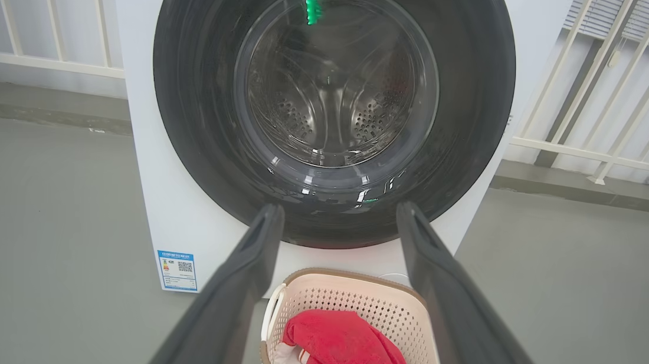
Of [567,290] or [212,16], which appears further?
[567,290]

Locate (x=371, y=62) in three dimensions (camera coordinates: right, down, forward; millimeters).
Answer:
(70, -177, 411)

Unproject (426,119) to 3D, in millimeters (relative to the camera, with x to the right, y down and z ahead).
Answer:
(157, -95, 428)

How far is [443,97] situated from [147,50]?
1.354 feet

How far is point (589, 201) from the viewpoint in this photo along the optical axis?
1312mm

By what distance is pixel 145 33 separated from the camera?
0.369 meters

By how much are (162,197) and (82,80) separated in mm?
1070

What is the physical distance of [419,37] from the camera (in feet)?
1.193

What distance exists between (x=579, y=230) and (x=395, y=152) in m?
1.121

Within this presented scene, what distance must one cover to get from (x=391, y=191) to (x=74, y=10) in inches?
50.42

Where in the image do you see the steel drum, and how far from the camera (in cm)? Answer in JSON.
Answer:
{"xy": [333, 112], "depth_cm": 46.3}

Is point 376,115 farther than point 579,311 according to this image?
No

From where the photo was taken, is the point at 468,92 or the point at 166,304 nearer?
the point at 468,92

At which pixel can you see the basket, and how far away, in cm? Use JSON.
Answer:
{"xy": [340, 304], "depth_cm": 57.6}

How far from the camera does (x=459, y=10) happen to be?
328 mm

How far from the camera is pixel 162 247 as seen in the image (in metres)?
0.560

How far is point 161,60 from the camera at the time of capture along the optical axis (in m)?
0.361

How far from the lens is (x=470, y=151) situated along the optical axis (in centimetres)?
41.6

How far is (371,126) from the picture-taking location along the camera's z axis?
469 mm

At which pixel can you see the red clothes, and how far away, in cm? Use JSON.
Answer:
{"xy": [344, 348], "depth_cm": 47.1}
